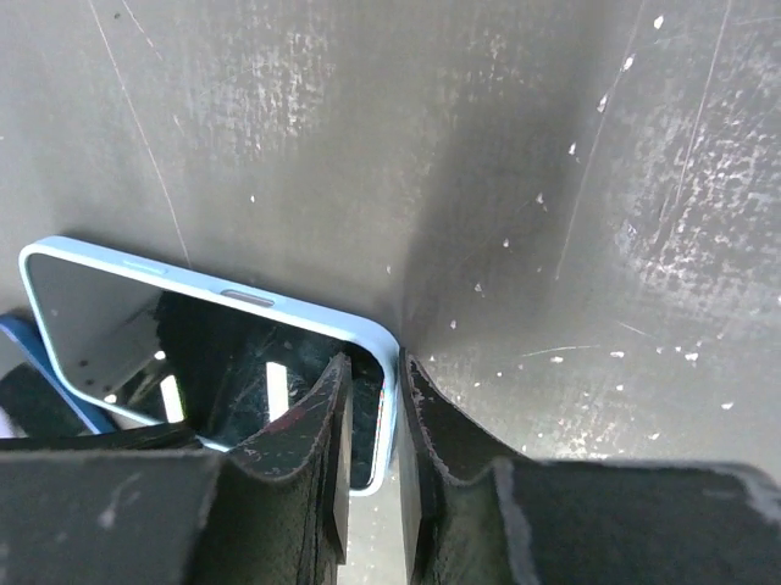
Query: Which way, right or left, is the correct direction to pan the camera to centre the phone @ <159, 341>?
Result: Left.
Query: If the gripper moved right, as seen from its wrist camera, would that carry it toward the phone @ <159, 341>?
Result: No.
